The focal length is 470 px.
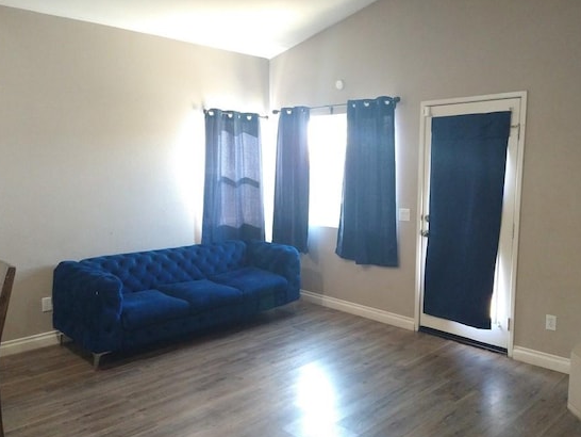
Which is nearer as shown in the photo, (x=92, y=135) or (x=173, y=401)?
(x=173, y=401)

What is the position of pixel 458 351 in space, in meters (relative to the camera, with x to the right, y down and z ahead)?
(1.39, 1.10, 3.90)

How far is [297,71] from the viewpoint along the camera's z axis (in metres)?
5.29

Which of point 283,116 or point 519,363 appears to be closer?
point 519,363

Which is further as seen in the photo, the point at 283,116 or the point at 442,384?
the point at 283,116

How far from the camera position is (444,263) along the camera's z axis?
4109 mm

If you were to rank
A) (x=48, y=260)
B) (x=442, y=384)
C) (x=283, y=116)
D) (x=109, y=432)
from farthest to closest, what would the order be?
(x=283, y=116) → (x=48, y=260) → (x=442, y=384) → (x=109, y=432)

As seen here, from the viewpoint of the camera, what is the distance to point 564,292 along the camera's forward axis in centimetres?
345

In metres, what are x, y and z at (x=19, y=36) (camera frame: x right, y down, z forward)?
(-2.09, -1.40, 3.72)

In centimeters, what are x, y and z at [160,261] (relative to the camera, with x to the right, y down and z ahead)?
(-121, 40, 442)

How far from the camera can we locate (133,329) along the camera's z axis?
3631mm

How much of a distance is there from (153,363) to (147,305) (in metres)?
0.45

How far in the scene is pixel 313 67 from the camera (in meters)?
5.12

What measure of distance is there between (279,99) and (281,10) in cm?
130

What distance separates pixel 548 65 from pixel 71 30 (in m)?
3.75

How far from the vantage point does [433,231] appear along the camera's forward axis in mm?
4163

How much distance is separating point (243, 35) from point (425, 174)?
7.50 feet

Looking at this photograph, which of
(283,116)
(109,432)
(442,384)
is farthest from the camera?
(283,116)

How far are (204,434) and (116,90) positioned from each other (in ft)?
10.1

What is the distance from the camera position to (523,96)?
11.8ft

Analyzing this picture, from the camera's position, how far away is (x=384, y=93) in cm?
451

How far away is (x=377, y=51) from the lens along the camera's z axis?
455 centimetres

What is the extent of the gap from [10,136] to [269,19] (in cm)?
245
